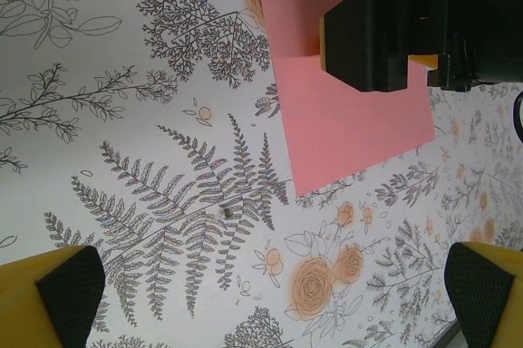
### Estimate the distance from the camera to the pink paper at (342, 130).
1. 13.7 cm 2. 37.7 cm 3. 19.2 cm 4. 26.9 cm
4. 26.9 cm

### what sideways move puts the gripper in line with the pink paper?
1. left 5.5 cm 2. right 5.5 cm
2. right 5.5 cm

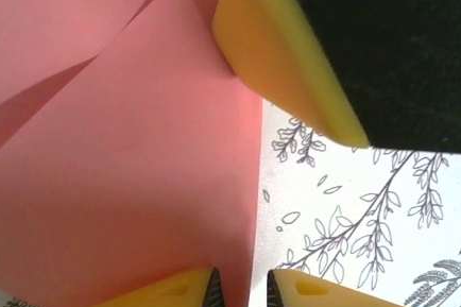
### Estimate the distance from the camera to the pink paper at (122, 188).
1. 5.7 cm 2. 8.6 cm
2. 8.6 cm

### what sideways move puts the gripper in line with the pink paper at (122, 188)?
1. right 2.5 cm 2. left 2.5 cm
2. left 2.5 cm

